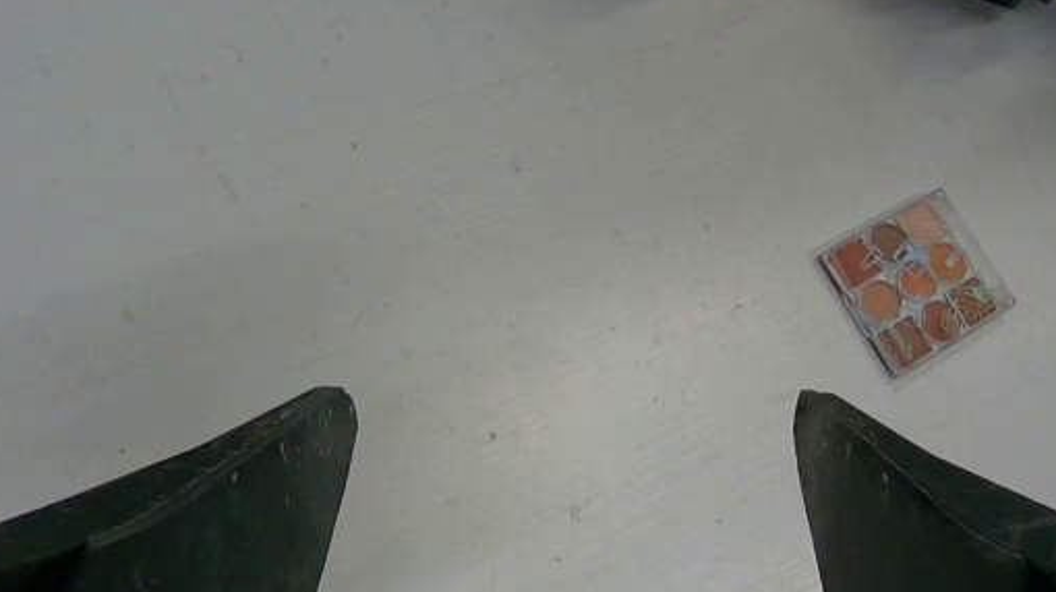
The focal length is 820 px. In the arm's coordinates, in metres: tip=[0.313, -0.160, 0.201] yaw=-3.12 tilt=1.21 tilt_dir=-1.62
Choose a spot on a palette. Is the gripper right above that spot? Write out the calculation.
Palette: pixel (916, 280)
Spot straight below the gripper: (503, 502)
Offset right in the picture: about 0.184 m
Offset up in the picture: about 0.103 m
Picture right, in the arm's axes = (cos(yaw), sin(yaw)) = (cos(-3.12), sin(-3.12)) = (-1.000, -0.022)
Picture up, in the arm's axes = (-sin(yaw), cos(yaw)) = (0.022, -1.000)
Move = offset right * picture right + offset up * picture up = 0.184 * (-1.000, -0.022) + 0.103 * (0.022, -1.000) = (-0.182, -0.107) m
New position = tip + move = (0.313, -0.160) + (-0.182, -0.107) = (0.131, -0.267) m
Length of the move = sqrt((-0.182)^2 + (-0.107)^2) = 0.211 m
Lined up (within 0.02 m)? 0.211 >= 0.02, so no
